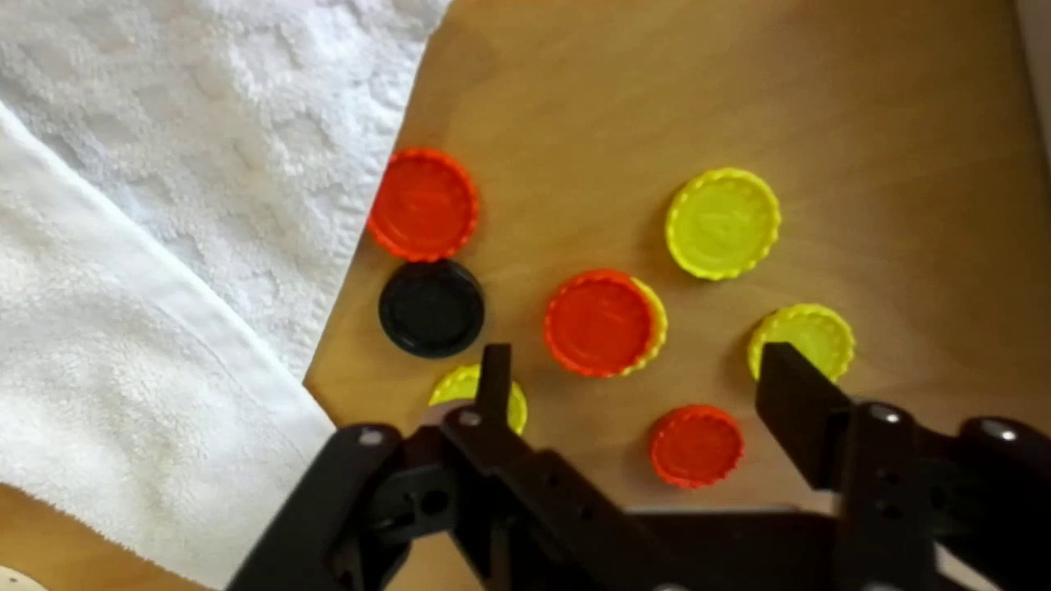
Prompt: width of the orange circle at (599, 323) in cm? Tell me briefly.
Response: Probably around 3.3 centimetres.

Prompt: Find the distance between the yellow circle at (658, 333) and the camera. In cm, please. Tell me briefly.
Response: About 17.9 centimetres.

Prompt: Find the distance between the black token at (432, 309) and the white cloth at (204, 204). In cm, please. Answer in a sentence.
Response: I get 6.8 centimetres.

